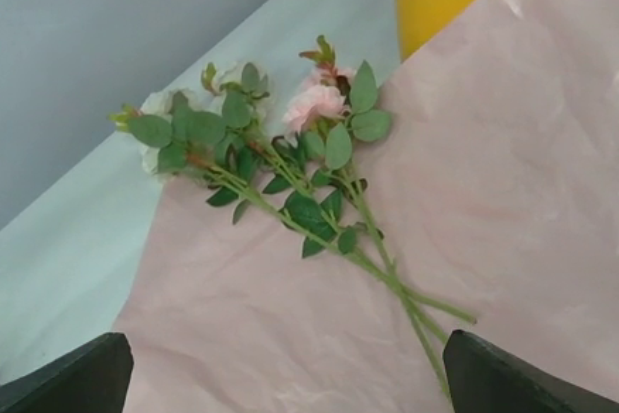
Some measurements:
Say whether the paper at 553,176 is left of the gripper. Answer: No
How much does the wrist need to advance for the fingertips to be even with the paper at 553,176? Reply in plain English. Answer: Ignoring sideways offset, the paper at 553,176 is ahead of the fingertips along the tool axis by 0.262 m.
